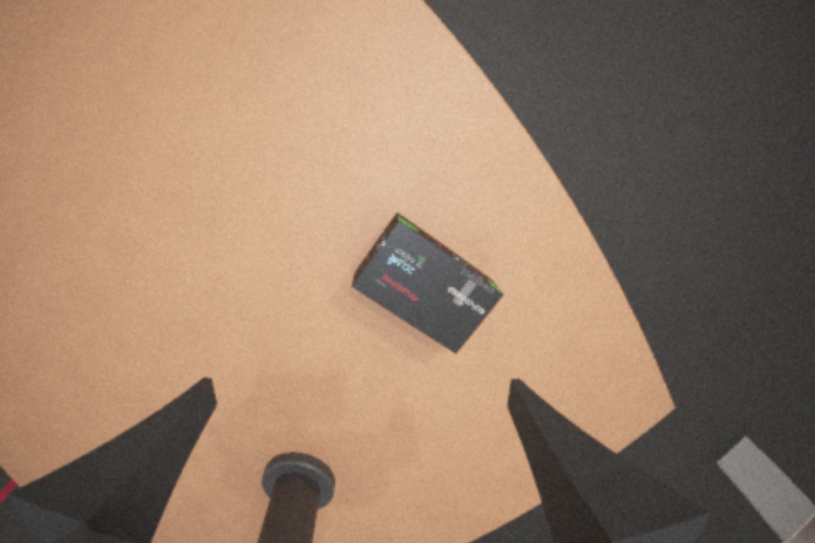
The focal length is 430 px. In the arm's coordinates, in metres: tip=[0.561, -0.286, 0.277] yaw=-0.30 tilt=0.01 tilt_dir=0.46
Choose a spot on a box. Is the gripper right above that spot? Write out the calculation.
Box: pixel (425, 284)
Spot straight below the gripper: (372, 240)
Gap right in the picture ≈ 0.046 m
Gap up in the picture ≈ -0.029 m
Picture right, in the arm's axes = (cos(yaw), sin(yaw)) = (cos(-0.30), sin(-0.30)) = (0.955, -0.296)
Picture up, in the arm's axes = (-sin(yaw), cos(yaw)) = (0.296, 0.955)
Move = gap right × picture right + gap up × picture up = 0.046 × (0.955, -0.296) + (-0.029) × (0.296, 0.955) = (0.035, -0.041) m
Goal = tip + move = (0.561, -0.286) + (0.035, -0.041) = (0.596, -0.327) m
Distance to move = √(0.035² + (-0.041)²) = 0.054 m
Lined up (within 0.02 m)? 0.054 ≥ 0.02, so no
